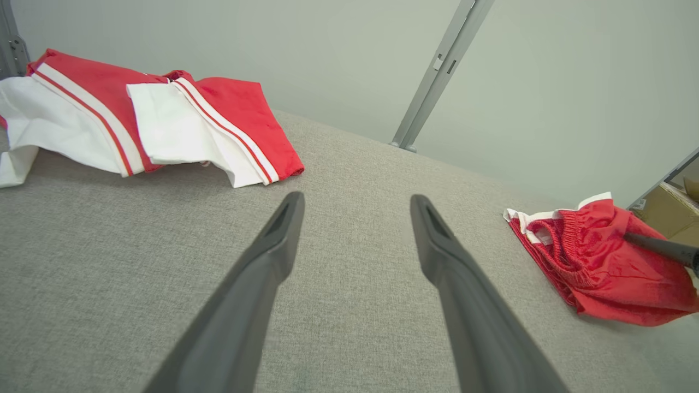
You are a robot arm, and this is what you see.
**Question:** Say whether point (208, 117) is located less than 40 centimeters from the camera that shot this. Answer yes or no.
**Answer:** Yes

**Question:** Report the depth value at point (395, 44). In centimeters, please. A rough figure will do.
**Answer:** 60 centimeters

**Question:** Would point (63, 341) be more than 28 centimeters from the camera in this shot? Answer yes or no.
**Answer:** No

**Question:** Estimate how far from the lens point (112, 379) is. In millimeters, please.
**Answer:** 125 millimeters

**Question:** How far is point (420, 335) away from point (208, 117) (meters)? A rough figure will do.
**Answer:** 0.28 meters

